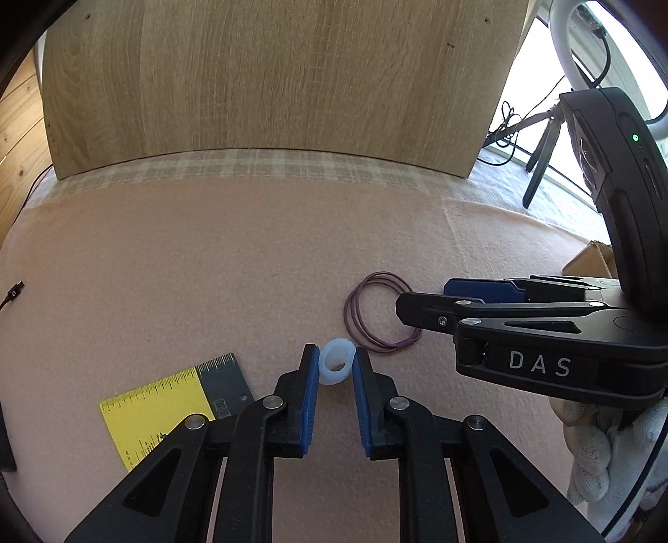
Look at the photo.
depth check: point (337, 158) beyond point (378, 403)?
Yep.
From the camera's point of view, is point (290, 493) or point (436, 161) farther away?
That's point (436, 161).
Depth to point (363, 185), please.
8.7 inches.
